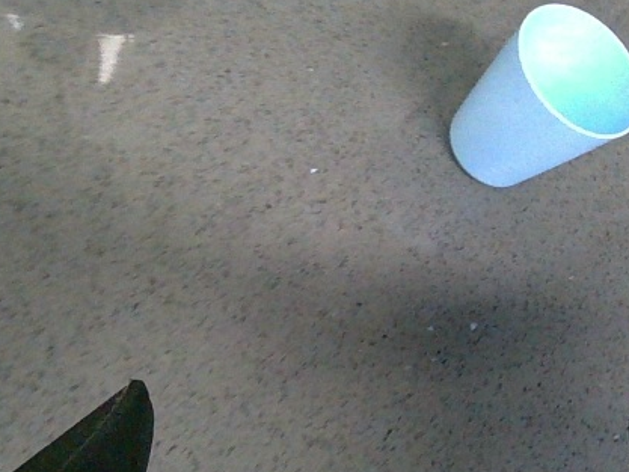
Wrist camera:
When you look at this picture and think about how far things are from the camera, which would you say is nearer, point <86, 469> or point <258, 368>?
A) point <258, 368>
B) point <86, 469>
B)
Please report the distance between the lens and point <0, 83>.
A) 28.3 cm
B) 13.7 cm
A)
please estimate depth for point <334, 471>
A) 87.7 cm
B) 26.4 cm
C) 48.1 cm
B)
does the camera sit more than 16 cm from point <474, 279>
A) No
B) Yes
B)
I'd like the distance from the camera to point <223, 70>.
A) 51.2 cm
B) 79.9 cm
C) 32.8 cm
C)
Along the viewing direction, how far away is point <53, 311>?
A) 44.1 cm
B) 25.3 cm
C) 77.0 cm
B)
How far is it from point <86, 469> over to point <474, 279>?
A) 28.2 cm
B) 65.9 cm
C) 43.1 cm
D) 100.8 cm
A)
